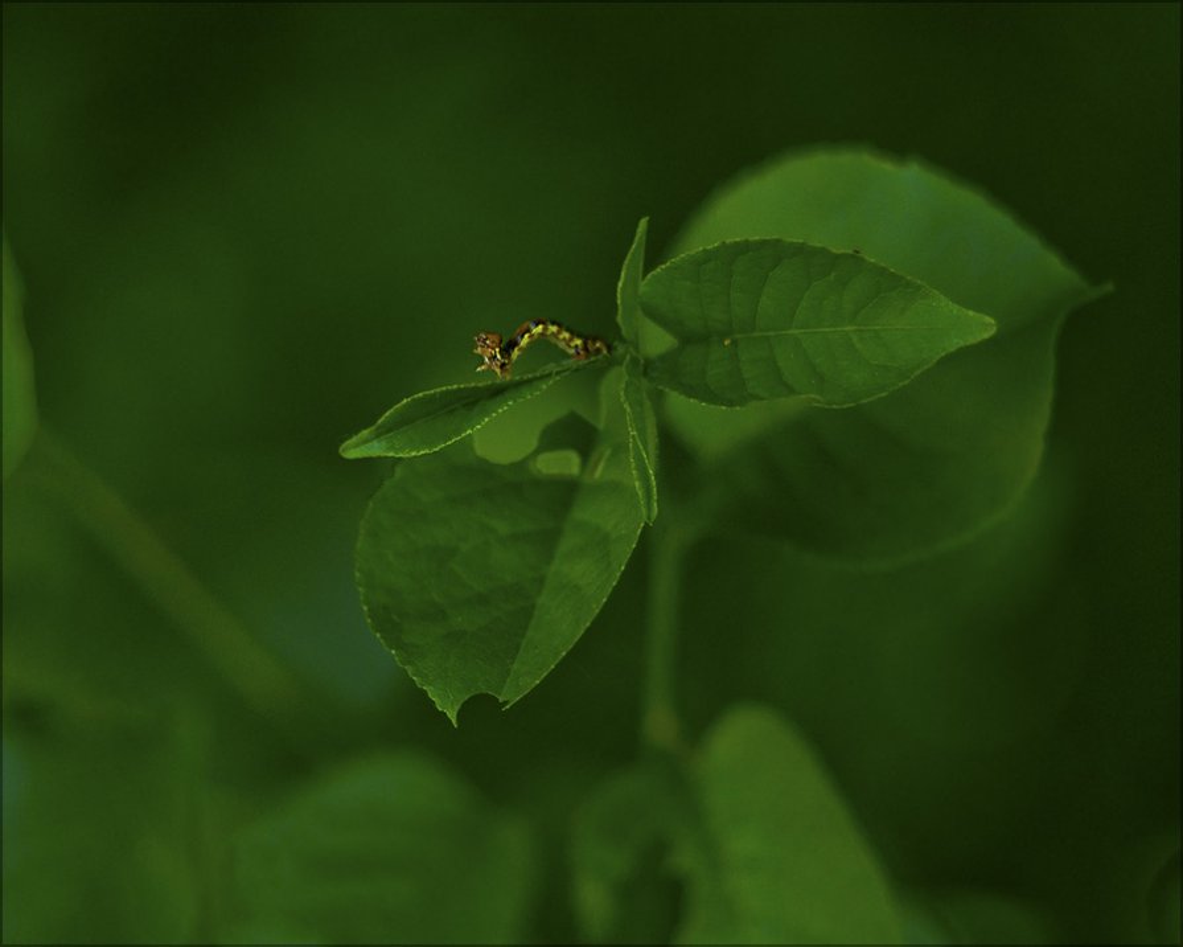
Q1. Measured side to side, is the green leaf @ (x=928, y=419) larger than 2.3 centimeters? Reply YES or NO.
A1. YES

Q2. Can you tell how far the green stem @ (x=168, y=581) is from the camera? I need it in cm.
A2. roughly 31 centimeters

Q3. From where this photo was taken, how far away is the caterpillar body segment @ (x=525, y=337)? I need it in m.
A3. roughly 0.23 meters

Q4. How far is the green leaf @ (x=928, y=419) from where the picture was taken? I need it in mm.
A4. roughly 263 millimeters

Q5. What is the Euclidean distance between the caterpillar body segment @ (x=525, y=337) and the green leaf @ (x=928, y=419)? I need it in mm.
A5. roughly 62 millimeters

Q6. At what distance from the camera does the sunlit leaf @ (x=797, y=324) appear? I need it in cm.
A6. roughly 22 centimeters

